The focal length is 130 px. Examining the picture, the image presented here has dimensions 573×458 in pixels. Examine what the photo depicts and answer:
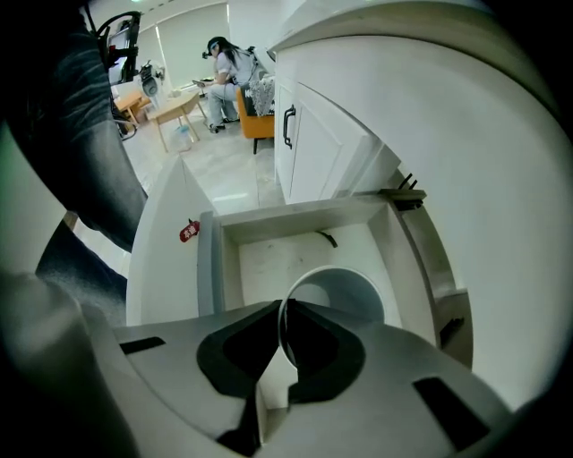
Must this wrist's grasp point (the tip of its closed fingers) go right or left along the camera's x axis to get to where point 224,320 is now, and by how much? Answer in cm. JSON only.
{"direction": "left", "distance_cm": 3.0}

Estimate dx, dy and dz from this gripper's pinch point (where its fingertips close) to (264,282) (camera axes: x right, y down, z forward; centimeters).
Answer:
(-2.2, 1.1, 6.0)

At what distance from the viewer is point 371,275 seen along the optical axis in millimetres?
168

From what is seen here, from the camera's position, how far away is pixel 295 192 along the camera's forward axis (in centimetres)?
44.2

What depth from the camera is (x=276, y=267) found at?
17.4 centimetres

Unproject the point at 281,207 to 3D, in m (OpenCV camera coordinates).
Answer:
(-0.006, -0.027, 0.143)

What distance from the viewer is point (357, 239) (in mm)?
189

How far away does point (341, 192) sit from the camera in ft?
0.599

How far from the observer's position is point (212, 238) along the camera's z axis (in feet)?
0.354

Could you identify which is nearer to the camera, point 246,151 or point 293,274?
point 293,274

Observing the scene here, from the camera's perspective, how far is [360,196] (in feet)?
0.507

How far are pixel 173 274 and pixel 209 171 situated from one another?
1.177 metres

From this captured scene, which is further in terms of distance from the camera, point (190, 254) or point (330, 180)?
point (330, 180)

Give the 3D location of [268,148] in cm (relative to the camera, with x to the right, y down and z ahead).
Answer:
(-16.8, -75.3, 107.0)

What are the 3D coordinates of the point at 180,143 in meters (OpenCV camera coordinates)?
(-1.267, -1.070, 1.162)

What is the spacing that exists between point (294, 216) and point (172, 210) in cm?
11.3

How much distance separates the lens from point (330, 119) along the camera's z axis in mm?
149

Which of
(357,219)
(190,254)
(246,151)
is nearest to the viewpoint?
(190,254)

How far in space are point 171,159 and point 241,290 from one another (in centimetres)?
15.7

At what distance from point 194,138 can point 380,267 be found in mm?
1926

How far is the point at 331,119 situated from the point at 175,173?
0.197 m

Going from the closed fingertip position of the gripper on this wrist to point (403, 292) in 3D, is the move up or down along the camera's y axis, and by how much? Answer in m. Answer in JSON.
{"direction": "down", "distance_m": 0.026}

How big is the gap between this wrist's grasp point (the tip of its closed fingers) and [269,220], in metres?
0.078

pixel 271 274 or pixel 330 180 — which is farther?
pixel 330 180

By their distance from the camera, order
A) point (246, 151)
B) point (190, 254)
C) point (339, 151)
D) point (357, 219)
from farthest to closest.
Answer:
point (246, 151) → point (357, 219) → point (339, 151) → point (190, 254)

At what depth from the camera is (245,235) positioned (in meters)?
0.162

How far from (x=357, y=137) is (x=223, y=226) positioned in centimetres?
17.1
